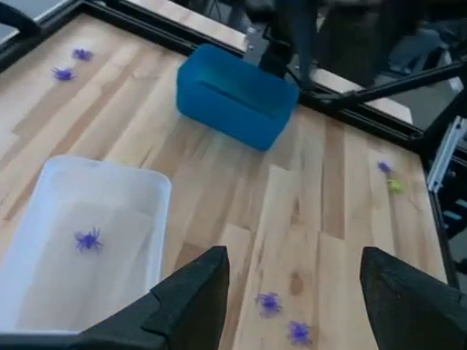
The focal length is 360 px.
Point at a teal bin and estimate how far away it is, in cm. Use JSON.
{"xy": [215, 96], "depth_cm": 53.9}
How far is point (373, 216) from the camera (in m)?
0.595
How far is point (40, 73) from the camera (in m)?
0.524
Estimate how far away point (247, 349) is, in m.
0.386
